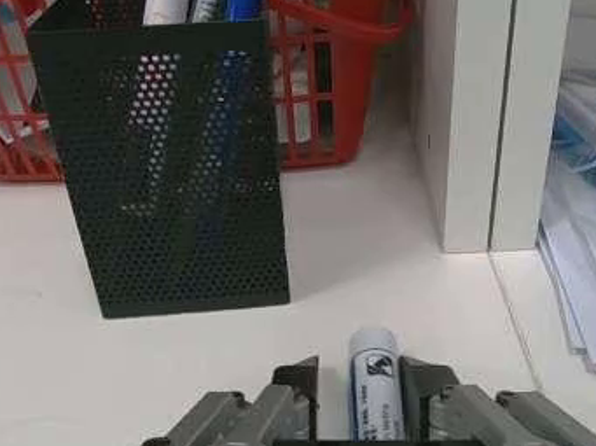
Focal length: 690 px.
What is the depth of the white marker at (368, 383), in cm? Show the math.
Physical size ≈ 1.4 cm
Opposite edges: (351, 385), (398, 382)
Apparent size = √((398 − 351)² + (385 − 382)²) = 47 px
Distance from the camera = focal length × physical size / apparent size = 690 × 1.4 / 47 = 20.6 cm
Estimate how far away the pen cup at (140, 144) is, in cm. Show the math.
Physical size ≈ 7.0 cm
Opposite edges: (59, 152), (275, 133)
Apparent size = √((275 − 59)² + (152 − 133)²) = 217 px
Distance from the camera = focal length × physical size / apparent size = 690 × 7.0 / 217 = 22.3 cm
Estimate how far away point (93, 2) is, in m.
0.262
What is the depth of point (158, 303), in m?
0.257
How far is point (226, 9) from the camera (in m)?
0.242
